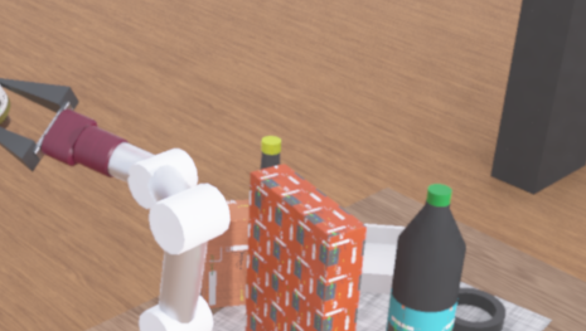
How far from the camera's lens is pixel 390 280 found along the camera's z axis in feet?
4.874

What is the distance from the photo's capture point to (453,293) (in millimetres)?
1194

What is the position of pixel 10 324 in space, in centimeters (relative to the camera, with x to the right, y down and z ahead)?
(-72.1, 40.5, 236.8)

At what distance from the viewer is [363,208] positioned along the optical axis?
174.6cm

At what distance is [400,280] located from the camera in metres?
1.196

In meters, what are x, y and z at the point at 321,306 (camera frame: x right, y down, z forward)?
(0.036, 0.173, 1.144)

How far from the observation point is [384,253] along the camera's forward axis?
160.0cm

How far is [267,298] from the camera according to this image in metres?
1.264

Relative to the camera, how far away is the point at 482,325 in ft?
4.577

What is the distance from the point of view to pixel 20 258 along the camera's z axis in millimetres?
2638
